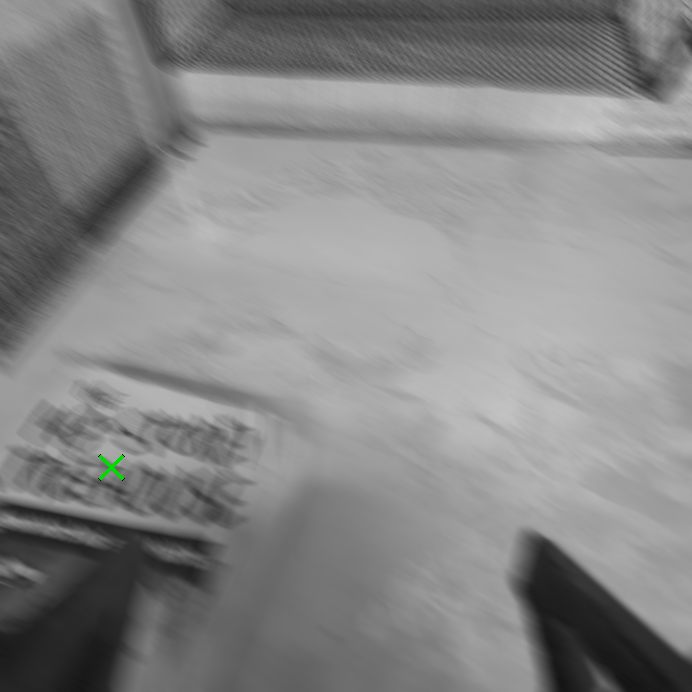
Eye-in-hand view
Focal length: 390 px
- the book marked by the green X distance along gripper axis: 5.7 cm.
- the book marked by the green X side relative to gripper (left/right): Left.
